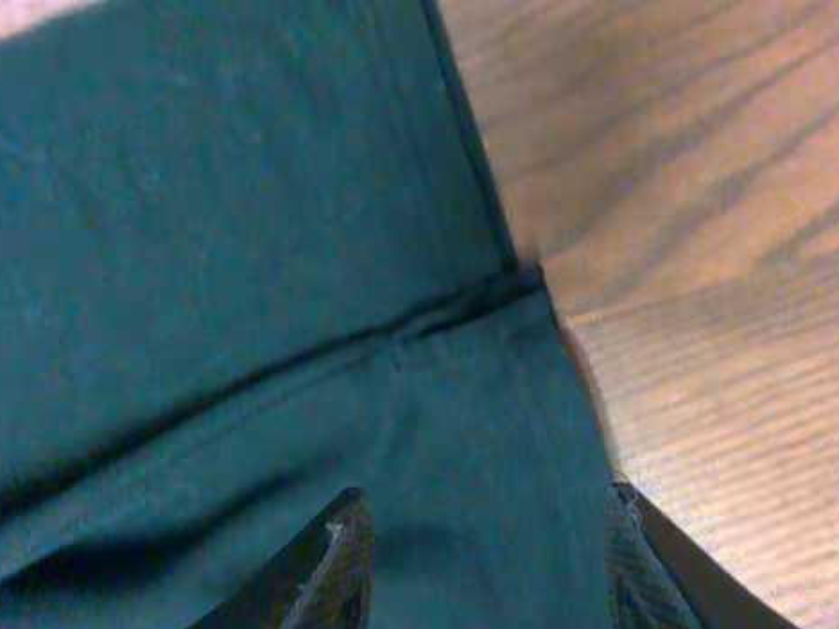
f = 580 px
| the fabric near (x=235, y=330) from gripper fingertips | 125 mm |
